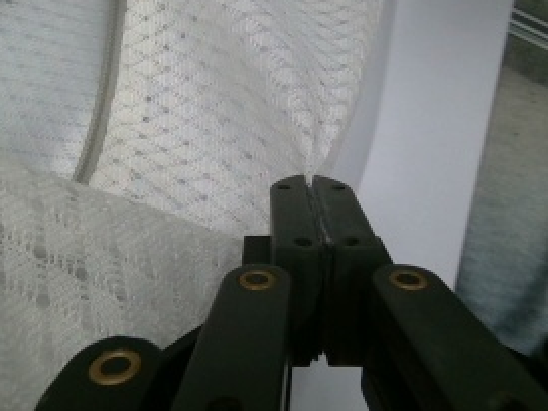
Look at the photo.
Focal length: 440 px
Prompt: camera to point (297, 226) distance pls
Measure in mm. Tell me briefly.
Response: Seen from the camera, point (297, 226) lies at a depth of 84 mm.

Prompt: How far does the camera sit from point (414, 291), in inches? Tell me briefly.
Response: From the lens, point (414, 291) is about 2.7 in away.

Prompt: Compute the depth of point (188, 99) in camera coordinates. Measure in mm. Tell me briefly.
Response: Along the camera's viewing axis, point (188, 99) is 134 mm out.

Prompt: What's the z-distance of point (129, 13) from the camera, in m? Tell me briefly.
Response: The z-distance from the camera to point (129, 13) is 0.139 m.

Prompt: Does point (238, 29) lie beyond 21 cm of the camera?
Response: No

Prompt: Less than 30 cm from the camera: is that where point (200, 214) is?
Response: Yes

